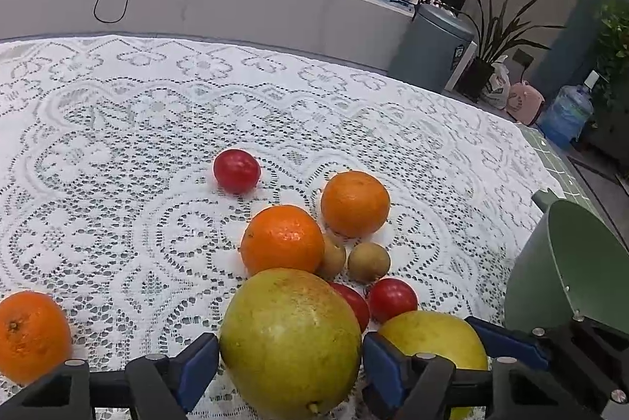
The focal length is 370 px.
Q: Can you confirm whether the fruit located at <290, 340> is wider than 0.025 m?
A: yep
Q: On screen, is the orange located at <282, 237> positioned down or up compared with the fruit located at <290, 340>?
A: up
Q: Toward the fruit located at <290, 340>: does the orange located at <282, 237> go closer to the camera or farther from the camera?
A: closer
